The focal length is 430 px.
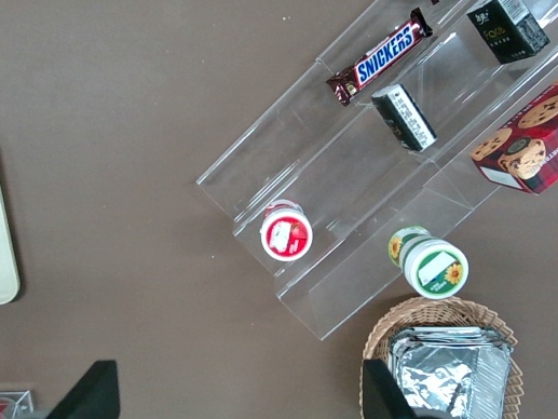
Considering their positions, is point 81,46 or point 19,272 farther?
point 19,272

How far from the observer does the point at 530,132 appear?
1.257 feet

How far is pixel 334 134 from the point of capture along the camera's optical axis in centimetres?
58.7

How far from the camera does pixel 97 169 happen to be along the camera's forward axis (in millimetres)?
587

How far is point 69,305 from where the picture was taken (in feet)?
2.072

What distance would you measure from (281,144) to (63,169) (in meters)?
0.301

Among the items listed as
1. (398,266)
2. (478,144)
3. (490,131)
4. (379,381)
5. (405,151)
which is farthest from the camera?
(405,151)

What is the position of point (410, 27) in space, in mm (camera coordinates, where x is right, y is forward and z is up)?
(139, 462, 193)

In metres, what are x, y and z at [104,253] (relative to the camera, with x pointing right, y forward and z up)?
(-0.253, 0.614, -0.063)

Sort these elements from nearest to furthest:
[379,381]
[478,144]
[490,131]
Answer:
[379,381] < [478,144] < [490,131]

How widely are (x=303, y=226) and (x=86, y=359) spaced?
455mm

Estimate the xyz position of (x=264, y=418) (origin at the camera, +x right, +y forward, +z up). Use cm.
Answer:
(-2.3, 68.2, -33.5)

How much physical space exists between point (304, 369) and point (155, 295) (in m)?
0.257

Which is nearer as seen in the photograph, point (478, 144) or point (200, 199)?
point (478, 144)

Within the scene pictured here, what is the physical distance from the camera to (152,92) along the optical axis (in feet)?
1.858

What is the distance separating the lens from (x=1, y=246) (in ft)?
1.979

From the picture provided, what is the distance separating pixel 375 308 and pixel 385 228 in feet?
0.593

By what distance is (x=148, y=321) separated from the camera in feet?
2.099

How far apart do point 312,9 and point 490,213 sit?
1.225 feet

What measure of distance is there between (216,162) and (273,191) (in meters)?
0.088

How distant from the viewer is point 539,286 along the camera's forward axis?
0.650 meters

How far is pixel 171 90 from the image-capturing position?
0.566m
